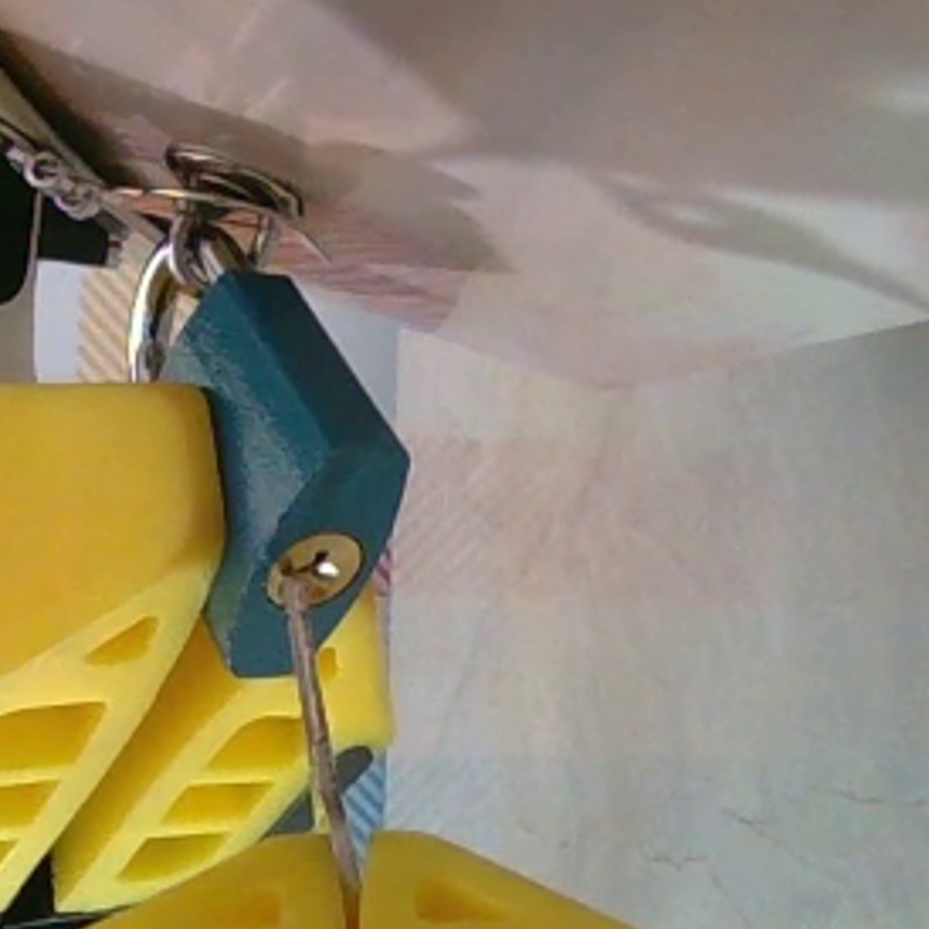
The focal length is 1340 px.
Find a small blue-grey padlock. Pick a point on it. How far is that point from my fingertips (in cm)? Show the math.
Where the fingertips would meet: pixel (351, 903), depth ≈ 9.3 cm
Small blue-grey padlock: pixel (313, 462), depth ≈ 9.8 cm
Forward = object depth - fingertip depth = 9.8 - 9.3 = 0.5 cm
Right of the fingertips ≈ -0.3 cm
Down from the fingertips ≈ -3.1 cm
Distance = √(forward² + right² + down²) = √(0.5² + (-0.3)² + (-3.1)²) = 3.2 cm
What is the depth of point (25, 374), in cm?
19.1
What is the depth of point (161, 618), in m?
0.106
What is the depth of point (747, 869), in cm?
26.9
